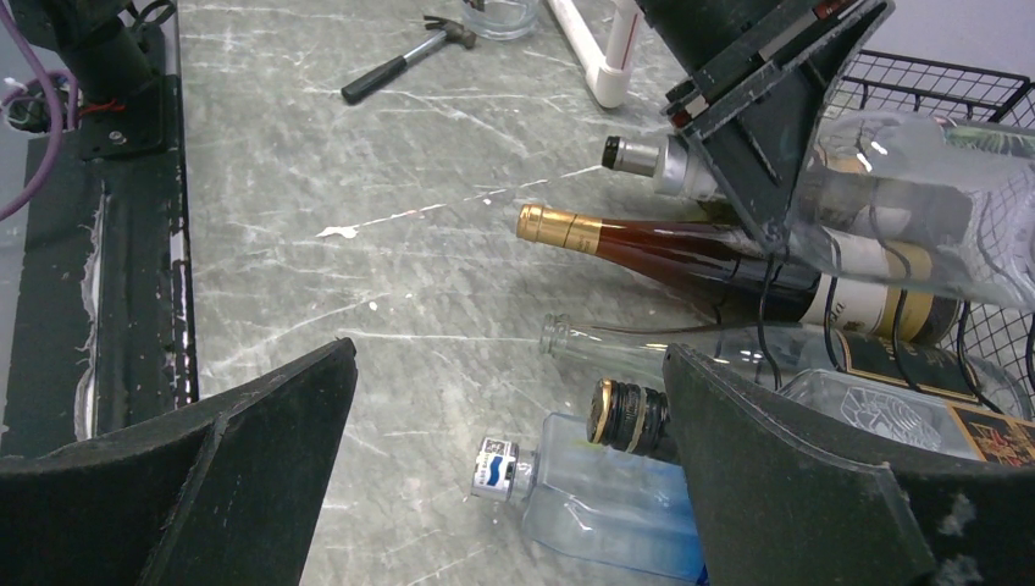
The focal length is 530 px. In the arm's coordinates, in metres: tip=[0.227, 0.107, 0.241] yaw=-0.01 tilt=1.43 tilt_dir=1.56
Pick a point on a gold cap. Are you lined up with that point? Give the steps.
Gold cap: at (551, 226)
Spot straight below the gripper: (498, 485)
Error right in the image ≈ 0.033 m
Error up in the image ≈ 0.189 m
Image right, in the arm's axes = (cos(yaw), sin(yaw)) = (cos(-0.01), sin(-0.01)) = (1.000, -0.010)
Image up, in the arm's axes = (-sin(yaw), cos(yaw)) = (0.010, 1.000)
Move = error right · image right + error up · image up = 0.033 · (1.000, -0.010) + 0.189 · (0.010, 1.000) = (0.035, 0.189) m
Target = tip + move = (0.227, 0.107) + (0.035, 0.189) = (0.262, 0.296) m
Length of the move = √(0.035² + 0.189²) = 0.192 m
Lined up (within 0.02 m)? 0.192 ≥ 0.02, so no
